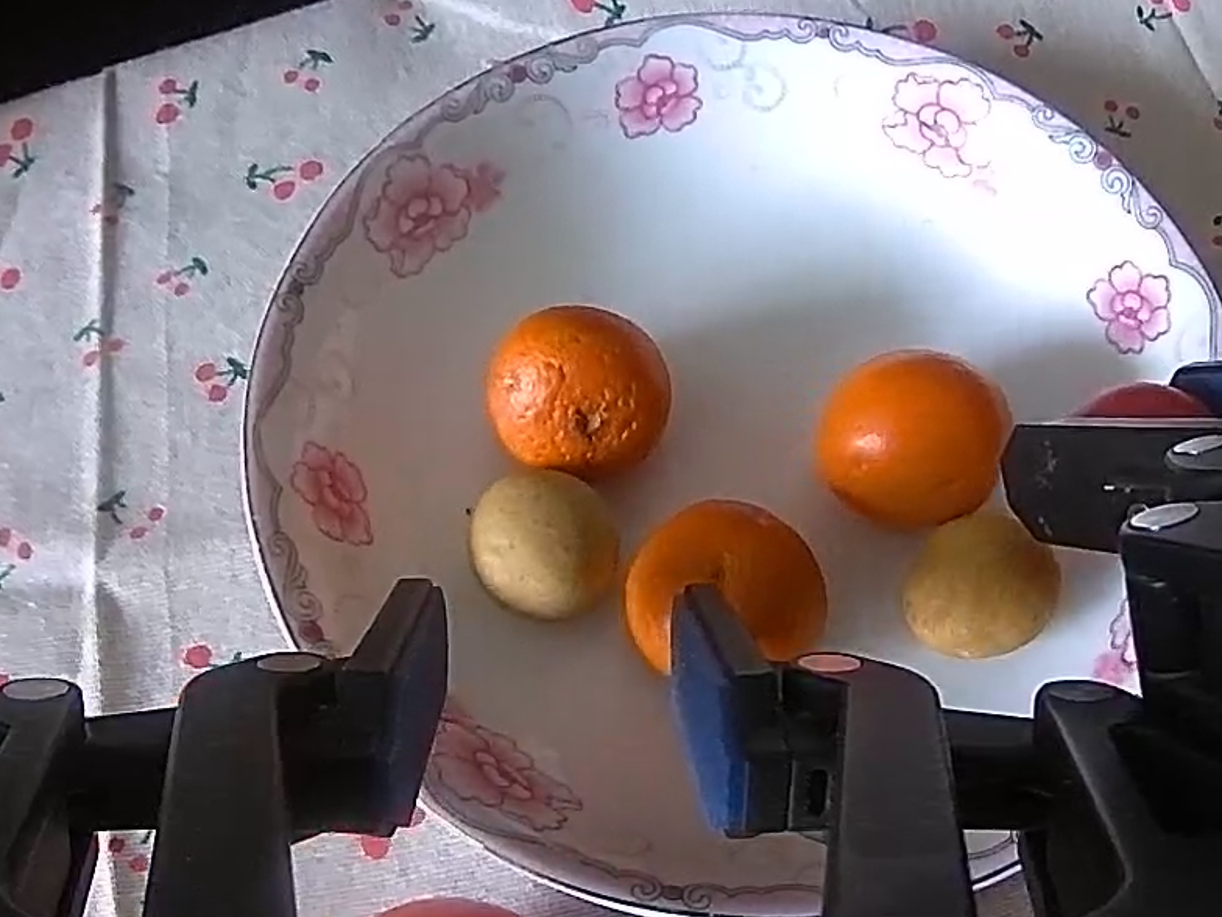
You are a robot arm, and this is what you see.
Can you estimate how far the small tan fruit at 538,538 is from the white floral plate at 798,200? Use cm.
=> 10.3
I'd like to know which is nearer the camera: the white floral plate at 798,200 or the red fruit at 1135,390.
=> red fruit
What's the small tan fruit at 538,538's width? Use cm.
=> 2.5
